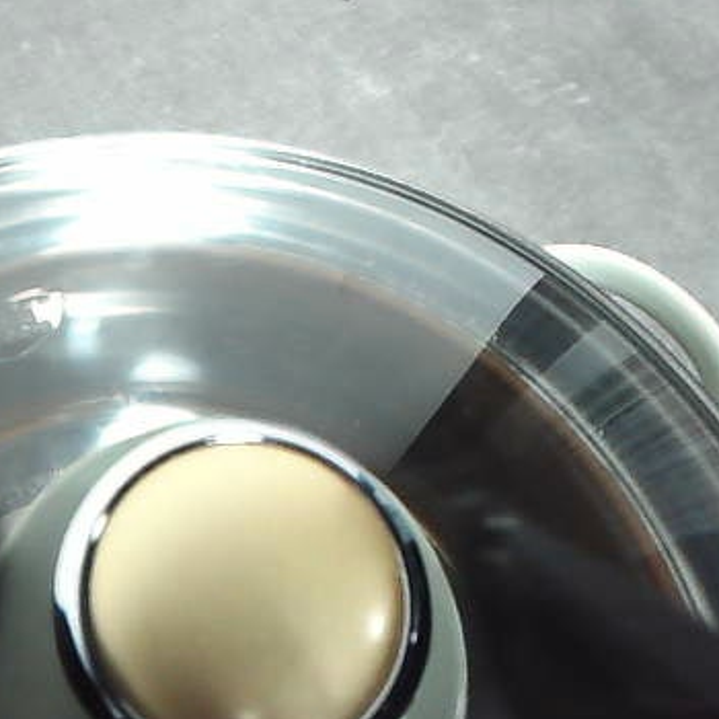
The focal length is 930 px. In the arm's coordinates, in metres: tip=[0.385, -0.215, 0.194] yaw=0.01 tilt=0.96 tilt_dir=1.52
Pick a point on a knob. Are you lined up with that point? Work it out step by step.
Knob: at (243, 604)
Spot straight below the gripper: (226, 526)
Error right in the image: about 0.001 m
Error up in the image: about -0.016 m
Image right, in the arm's axes = (cos(yaw), sin(yaw)) = (cos(0.01), sin(0.01)) = (1.000, 0.010)
Image up, in the arm's axes = (-sin(yaw), cos(yaw)) = (-0.010, 1.000)
Move = error right * image right + error up * image up = 0.001 * (1.000, 0.010) + (-0.016) * (-0.010, 1.000) = (0.001, -0.016) m
Target = tip + move = (0.385, -0.215) + (0.001, -0.016) = (0.386, -0.231) m
Length of the move = sqrt(0.001^2 + (-0.016)^2) = 0.016 m
Lined up (within 0.02 m)? 0.016 < 0.02, so yes
